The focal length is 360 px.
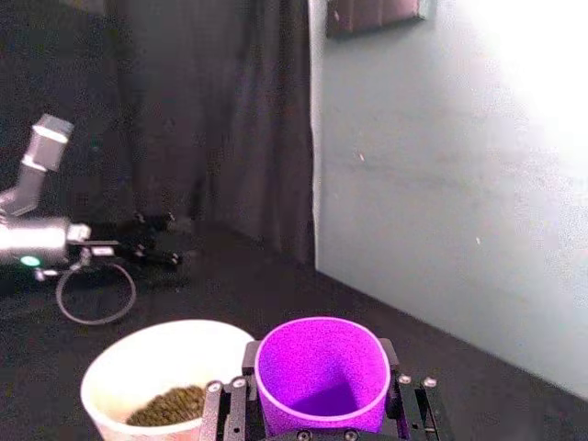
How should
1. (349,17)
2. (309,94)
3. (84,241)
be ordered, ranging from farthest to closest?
1. (309,94)
2. (349,17)
3. (84,241)

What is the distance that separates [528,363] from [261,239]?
68.7 centimetres

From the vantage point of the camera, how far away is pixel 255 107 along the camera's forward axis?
38.16 inches

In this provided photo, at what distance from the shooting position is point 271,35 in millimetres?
927

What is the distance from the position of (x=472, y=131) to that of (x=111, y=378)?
2.287ft

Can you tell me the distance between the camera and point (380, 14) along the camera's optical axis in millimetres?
766

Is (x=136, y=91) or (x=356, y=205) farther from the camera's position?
(x=356, y=205)

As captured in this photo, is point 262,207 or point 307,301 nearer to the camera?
point 307,301

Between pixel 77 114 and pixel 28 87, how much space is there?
0.095m

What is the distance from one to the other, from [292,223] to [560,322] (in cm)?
64.2

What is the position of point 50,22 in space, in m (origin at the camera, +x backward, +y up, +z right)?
(-0.727, 0.403, -0.493)

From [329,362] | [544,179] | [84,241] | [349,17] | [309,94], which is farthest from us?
[309,94]

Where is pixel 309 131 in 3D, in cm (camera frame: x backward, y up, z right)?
(-99.0, 24.5, 4.4)

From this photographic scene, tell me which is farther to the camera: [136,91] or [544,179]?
[136,91]

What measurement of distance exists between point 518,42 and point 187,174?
0.755 m

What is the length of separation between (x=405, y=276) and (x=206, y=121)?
0.628 meters

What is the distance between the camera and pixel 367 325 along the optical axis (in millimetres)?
481

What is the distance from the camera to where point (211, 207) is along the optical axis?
0.988m

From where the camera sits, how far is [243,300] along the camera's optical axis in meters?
0.554

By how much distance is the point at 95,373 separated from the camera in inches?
10.93

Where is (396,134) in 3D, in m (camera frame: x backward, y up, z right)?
(-0.821, 0.197, 0.234)

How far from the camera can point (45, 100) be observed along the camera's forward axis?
2.472ft

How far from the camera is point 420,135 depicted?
775 millimetres
